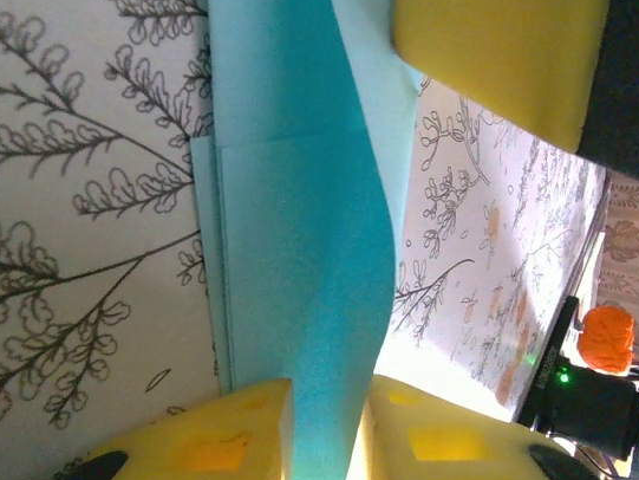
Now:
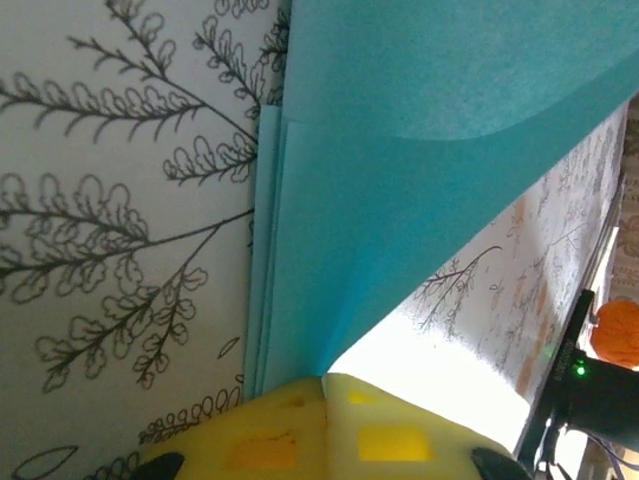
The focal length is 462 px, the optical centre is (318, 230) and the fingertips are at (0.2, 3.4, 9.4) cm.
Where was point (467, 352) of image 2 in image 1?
[439, 366]
